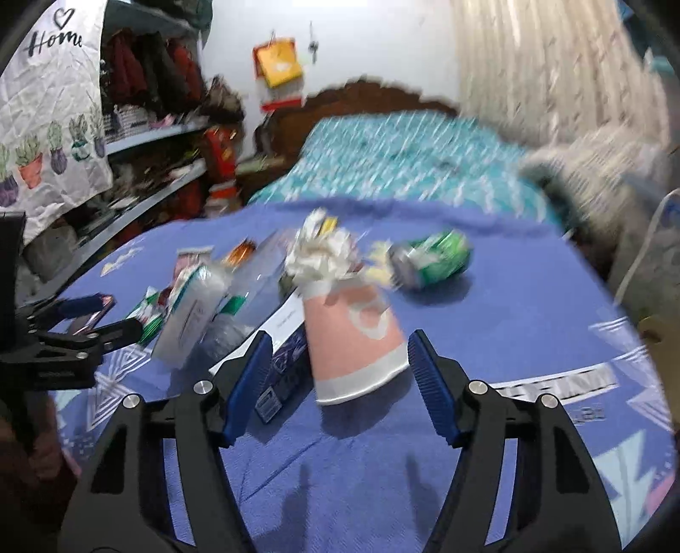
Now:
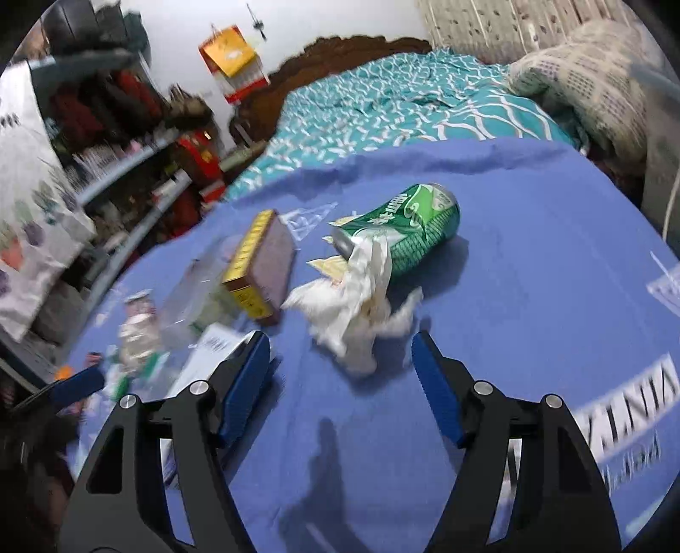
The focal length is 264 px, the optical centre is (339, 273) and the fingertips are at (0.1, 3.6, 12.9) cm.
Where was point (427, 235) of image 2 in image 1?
[452, 262]
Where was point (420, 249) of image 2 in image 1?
[445, 273]
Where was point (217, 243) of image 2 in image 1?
[275, 232]
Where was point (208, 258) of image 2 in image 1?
[264, 242]
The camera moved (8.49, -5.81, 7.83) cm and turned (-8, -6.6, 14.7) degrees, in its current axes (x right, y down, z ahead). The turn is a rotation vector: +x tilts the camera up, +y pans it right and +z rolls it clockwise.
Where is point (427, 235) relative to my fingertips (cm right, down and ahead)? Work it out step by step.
Same point in image 1: (452, 262)
Lens distortion: too large to triangulate
Estimated depth: about 17.4 cm
Right of the camera: about 6.0 cm
Down from the camera: about -2.6 cm
Offset = (right, down, depth) - fingertips = (6.0, -2.6, 17.4) - (0.1, 3.6, 12.9) = (5.9, -6.2, 4.5) cm
Would closing now pinch that exact spot? no
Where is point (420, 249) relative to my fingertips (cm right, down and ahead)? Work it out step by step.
Same point in image 1: (445, 273)
Lens distortion: too large to triangulate
Estimated depth: about 17.3 cm
Right of the camera: about 5.5 cm
Down from the camera: about -1.6 cm
Offset = (right, down, depth) - fingertips = (5.5, -1.6, 17.3) - (0.1, 3.6, 12.9) = (5.4, -5.2, 4.4) cm
Would closing now pinch that exact spot? no
